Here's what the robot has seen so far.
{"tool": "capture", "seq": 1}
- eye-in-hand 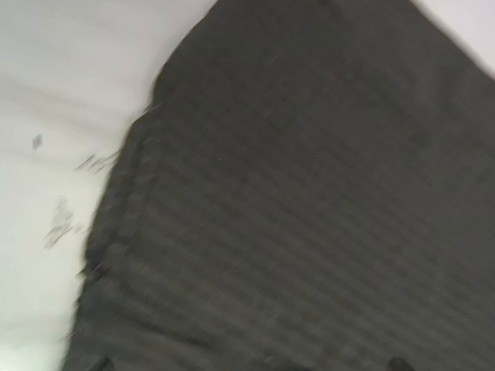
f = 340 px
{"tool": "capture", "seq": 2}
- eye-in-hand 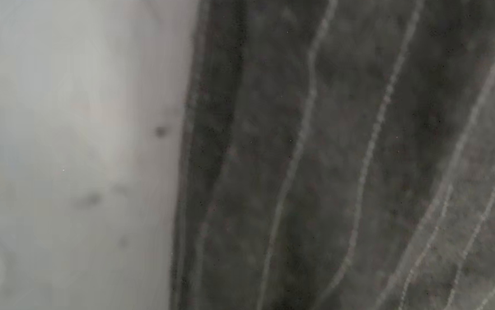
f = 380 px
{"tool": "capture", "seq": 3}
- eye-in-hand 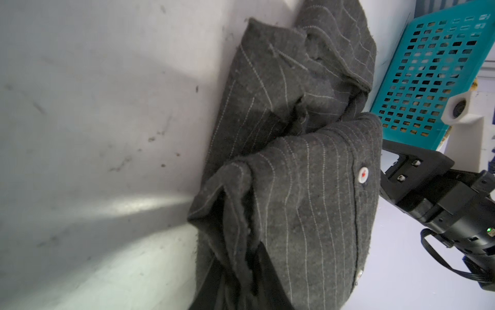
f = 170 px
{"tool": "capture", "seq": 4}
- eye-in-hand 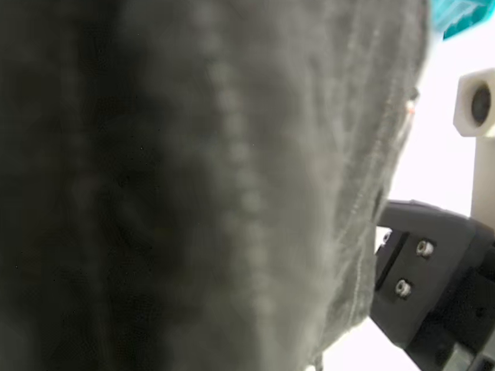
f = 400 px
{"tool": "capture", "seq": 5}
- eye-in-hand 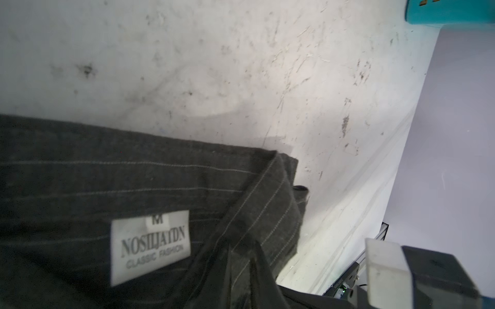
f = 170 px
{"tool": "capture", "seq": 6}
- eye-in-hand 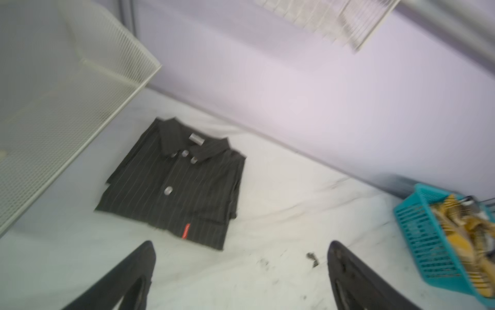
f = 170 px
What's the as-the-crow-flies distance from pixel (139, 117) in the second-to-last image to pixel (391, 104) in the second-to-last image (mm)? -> ~401 mm
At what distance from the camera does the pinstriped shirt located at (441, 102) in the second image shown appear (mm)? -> Estimated at 59 mm.
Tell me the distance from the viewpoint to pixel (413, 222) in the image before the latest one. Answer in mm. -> Close to 515 mm.
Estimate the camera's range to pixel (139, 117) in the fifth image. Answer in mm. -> It's roughly 92 mm from the lens.
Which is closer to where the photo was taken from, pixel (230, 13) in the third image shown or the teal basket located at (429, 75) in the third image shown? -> Pixel (230, 13) in the third image shown, I think.
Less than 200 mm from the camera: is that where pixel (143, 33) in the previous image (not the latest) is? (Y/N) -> Y.
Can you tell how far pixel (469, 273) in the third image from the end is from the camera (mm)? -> The depth is 205 mm.
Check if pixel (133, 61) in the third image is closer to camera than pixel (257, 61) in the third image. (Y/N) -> Y.
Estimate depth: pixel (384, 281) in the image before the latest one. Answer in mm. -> The depth is 105 mm.
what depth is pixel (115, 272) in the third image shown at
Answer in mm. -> 77 mm, roughly.
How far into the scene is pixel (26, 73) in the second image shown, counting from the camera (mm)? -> 52 mm, roughly.
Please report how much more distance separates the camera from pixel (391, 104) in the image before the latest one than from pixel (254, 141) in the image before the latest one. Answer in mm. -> It's 173 mm farther away.
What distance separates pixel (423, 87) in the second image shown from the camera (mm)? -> It's roughly 59 mm from the lens.
